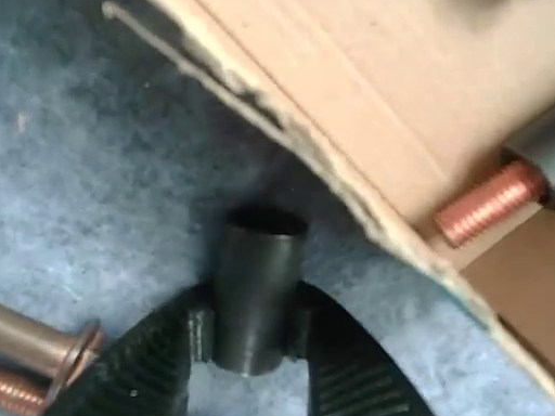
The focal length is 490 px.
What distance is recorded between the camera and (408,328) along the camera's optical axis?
4.83 inches

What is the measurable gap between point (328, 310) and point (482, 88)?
0.057 metres

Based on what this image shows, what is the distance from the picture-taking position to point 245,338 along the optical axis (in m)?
0.104

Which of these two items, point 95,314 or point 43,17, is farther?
point 95,314

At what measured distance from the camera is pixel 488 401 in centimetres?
13.1

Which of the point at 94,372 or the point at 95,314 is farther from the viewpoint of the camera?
the point at 95,314

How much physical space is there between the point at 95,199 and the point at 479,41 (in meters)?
0.088

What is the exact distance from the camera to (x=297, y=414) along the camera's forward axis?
0.128 m

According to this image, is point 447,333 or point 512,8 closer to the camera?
point 512,8

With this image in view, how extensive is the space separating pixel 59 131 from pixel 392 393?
83 millimetres

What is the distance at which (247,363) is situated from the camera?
106mm

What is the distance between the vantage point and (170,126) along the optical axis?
103mm

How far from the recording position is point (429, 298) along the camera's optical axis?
0.396 feet

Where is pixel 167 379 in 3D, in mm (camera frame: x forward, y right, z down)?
(90, -20, 31)

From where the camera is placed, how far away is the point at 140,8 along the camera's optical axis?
9.6 centimetres

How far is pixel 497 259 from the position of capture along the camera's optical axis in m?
0.113

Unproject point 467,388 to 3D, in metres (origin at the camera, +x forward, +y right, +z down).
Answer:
(0.130, 0.050, 0.047)

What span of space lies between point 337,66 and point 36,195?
0.070 meters

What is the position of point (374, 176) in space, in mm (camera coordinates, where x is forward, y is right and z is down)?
(109, 22, -7)

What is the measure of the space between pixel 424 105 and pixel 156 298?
7.4 centimetres

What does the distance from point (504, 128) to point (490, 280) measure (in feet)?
0.110
